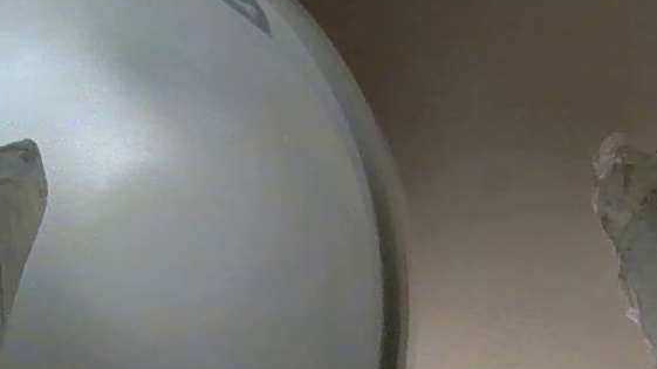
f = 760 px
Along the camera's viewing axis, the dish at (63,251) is 6.1 inches out.
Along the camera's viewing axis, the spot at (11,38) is 5.3 inches out.
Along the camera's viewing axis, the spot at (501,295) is 5.9 inches out.
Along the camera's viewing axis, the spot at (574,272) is 5.8 inches out.
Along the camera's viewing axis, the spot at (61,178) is 5.9 inches out.
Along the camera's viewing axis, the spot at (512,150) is 6.0 inches out.
